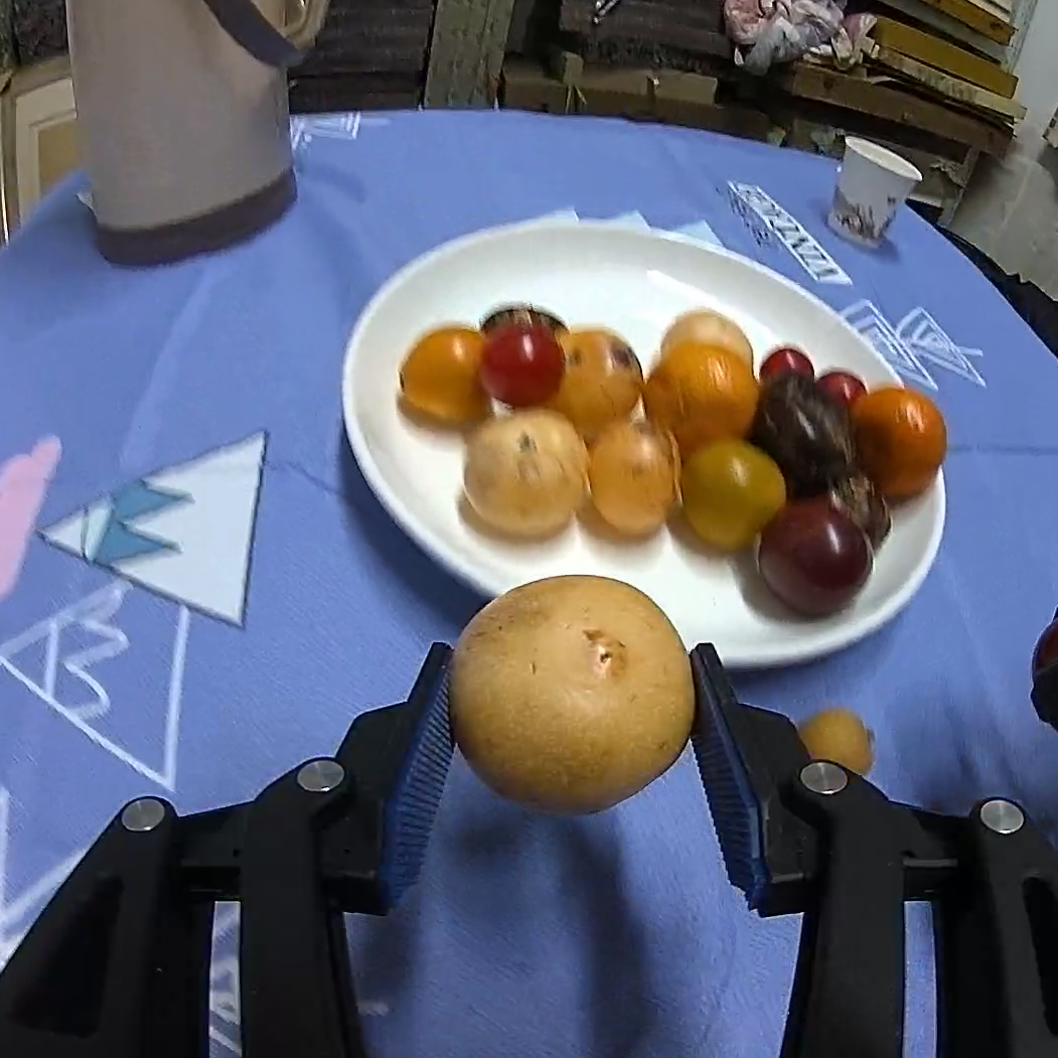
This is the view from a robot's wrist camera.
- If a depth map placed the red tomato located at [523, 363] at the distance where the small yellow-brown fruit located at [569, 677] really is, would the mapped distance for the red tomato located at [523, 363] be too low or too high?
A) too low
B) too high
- A)
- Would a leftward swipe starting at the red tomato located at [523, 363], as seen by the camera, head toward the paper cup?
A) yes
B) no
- B)
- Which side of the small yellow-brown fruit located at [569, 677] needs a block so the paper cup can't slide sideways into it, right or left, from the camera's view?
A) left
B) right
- B)
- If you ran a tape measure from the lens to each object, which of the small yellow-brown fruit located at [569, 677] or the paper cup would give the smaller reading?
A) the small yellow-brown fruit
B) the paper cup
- A)
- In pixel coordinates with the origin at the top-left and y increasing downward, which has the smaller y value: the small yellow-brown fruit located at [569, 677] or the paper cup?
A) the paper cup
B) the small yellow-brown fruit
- A)
